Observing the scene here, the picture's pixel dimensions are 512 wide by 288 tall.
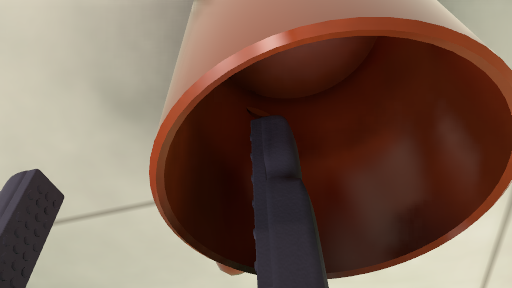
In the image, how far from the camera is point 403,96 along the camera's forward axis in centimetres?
12.6

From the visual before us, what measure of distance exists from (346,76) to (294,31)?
0.363ft

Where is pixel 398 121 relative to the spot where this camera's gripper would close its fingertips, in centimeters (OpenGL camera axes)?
(4.8, 0.6, -0.7)

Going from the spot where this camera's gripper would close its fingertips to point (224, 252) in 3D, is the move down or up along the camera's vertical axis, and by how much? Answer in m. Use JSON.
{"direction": "down", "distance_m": 0.031}

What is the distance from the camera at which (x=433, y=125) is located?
10.9 centimetres

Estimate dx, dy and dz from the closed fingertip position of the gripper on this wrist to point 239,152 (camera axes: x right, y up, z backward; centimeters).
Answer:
(-0.5, -0.5, -1.5)

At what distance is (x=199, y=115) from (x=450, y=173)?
0.076 metres

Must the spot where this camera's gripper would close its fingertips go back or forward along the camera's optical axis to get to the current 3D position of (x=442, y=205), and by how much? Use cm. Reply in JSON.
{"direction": "back", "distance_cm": 1.9}

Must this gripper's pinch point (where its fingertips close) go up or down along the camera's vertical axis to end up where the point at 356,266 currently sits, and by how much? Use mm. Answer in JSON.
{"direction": "down", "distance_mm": 37}

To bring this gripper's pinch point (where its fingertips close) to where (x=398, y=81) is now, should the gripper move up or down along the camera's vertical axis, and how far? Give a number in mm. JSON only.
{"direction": "up", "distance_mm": 20}

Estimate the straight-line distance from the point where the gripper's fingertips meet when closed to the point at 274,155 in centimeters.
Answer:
2.1

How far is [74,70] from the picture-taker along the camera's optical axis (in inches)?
6.37

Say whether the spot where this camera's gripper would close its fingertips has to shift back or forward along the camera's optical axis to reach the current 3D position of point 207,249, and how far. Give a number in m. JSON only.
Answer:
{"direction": "back", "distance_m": 0.022}

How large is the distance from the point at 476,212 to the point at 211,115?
0.278 feet

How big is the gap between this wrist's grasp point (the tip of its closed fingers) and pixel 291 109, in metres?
0.049

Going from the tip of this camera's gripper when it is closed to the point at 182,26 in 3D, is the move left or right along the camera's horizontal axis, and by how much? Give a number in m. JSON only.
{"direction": "left", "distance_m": 0.029}

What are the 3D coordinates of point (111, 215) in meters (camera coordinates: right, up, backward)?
(-0.089, -0.044, -0.231)

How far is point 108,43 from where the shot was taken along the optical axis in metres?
0.154

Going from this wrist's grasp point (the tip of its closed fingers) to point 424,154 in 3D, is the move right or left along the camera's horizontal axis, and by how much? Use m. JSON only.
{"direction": "right", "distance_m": 0.051}

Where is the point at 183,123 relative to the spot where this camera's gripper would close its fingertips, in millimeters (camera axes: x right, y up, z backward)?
(-20, 4, 16)
